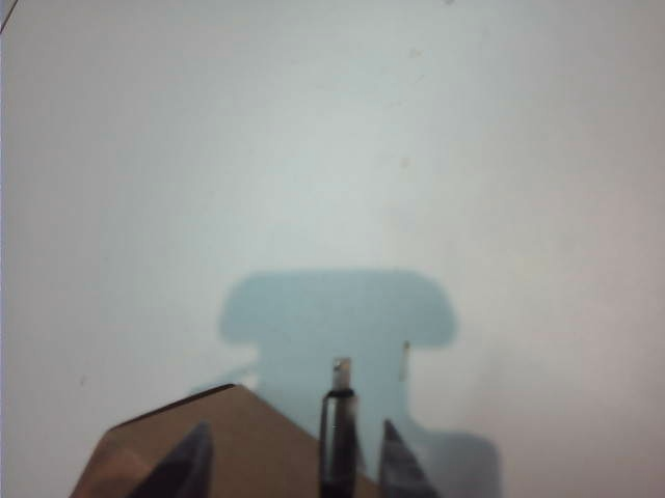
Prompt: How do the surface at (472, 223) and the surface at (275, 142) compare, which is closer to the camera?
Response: surface at (472, 223)

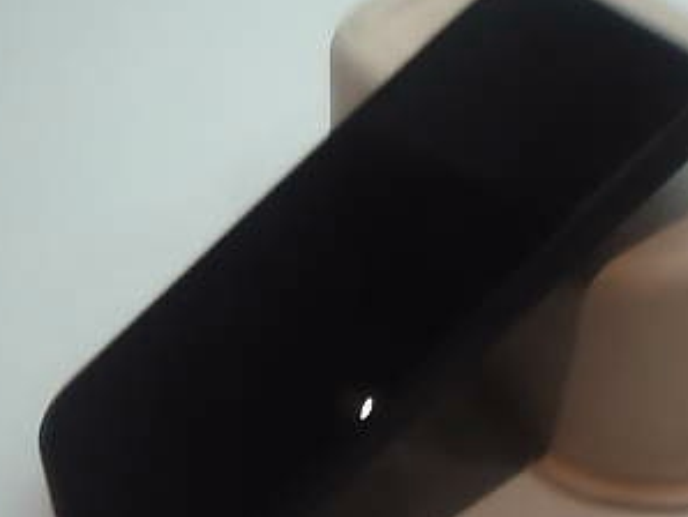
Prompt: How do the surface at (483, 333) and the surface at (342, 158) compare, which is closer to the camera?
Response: surface at (483, 333)

